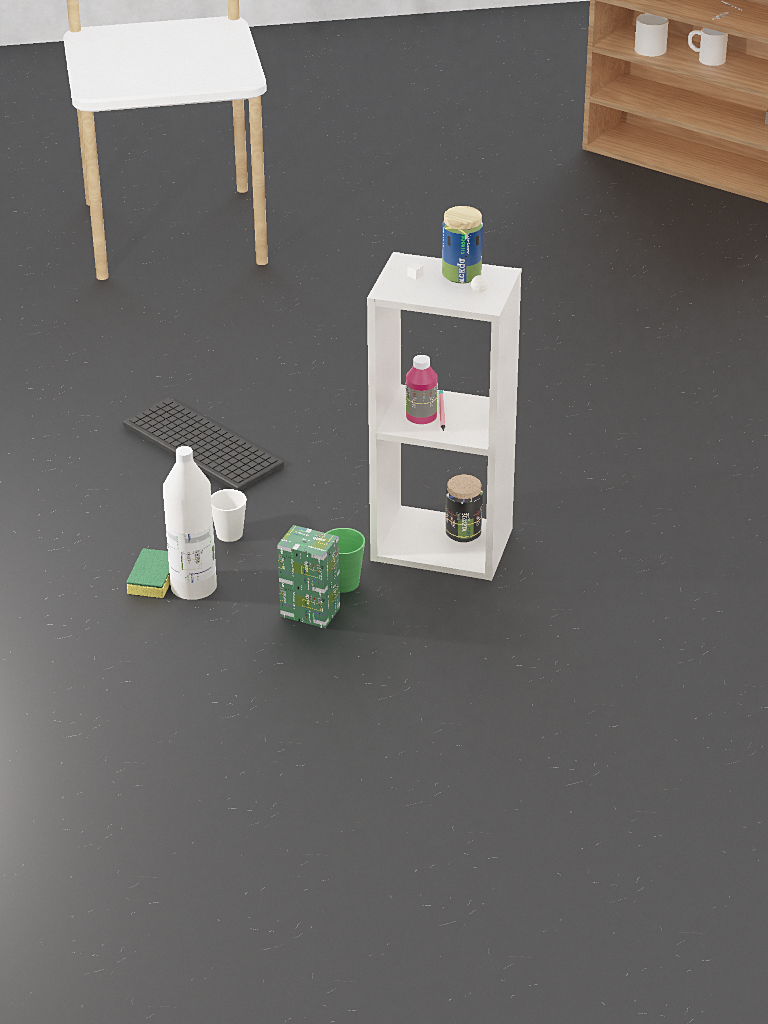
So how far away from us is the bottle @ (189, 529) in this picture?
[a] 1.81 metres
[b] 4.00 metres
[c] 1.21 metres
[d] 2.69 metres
[b]

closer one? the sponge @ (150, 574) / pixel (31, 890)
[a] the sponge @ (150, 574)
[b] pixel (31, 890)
[b]

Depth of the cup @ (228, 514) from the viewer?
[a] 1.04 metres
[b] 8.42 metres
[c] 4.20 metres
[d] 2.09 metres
[c]

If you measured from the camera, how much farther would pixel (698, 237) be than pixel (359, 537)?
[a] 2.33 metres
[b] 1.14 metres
[b]

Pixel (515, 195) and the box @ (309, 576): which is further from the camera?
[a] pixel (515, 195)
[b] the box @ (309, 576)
[a]

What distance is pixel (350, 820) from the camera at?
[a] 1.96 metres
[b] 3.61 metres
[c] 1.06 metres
[b]

